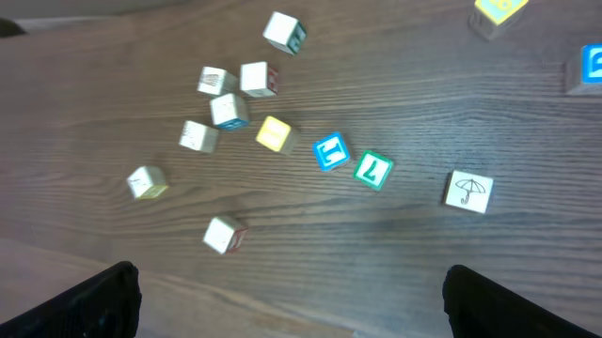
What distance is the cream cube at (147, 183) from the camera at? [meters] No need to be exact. 0.38
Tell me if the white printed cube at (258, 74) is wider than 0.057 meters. No.
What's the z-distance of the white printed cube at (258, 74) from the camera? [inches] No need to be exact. 13
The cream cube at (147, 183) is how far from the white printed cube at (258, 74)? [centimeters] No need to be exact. 20
